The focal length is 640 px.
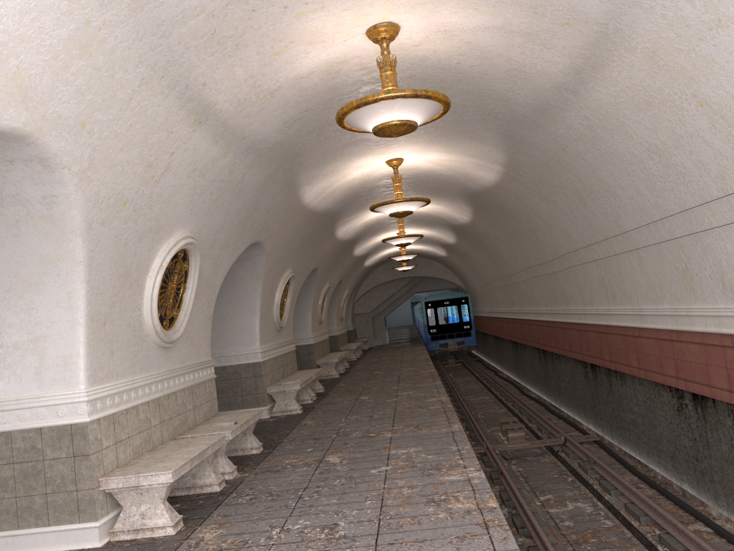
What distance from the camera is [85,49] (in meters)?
3.76

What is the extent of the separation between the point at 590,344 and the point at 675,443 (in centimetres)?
295

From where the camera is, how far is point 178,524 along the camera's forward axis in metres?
5.16

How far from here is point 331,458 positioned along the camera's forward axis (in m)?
7.13

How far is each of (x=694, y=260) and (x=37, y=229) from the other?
19.5ft

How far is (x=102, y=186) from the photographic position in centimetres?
481

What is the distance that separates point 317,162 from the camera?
351 inches

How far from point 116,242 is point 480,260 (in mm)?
15469

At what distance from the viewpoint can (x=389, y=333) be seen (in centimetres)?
4699

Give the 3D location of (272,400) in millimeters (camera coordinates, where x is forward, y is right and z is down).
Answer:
(11508, -1706, 2264)

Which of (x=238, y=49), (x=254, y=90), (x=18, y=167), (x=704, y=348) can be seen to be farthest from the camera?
(x=704, y=348)

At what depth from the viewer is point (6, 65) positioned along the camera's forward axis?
10.9 feet

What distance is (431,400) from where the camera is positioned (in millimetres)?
10671

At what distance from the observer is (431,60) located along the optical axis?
249 inches

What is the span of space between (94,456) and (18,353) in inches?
40.6

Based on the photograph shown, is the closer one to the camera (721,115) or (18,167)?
(18,167)

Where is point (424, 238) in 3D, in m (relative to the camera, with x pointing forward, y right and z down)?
(21.75, 1.97, -1.26)

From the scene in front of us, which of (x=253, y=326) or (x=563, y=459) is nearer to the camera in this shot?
(x=563, y=459)

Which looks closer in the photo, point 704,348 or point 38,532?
point 38,532

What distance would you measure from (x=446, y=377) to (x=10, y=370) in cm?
1775

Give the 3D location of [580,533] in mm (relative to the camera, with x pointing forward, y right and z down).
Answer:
(7087, 2377, 2873)

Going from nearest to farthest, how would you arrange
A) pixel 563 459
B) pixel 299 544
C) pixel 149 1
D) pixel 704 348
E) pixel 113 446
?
1. pixel 149 1
2. pixel 299 544
3. pixel 113 446
4. pixel 704 348
5. pixel 563 459

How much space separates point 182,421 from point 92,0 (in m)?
4.75
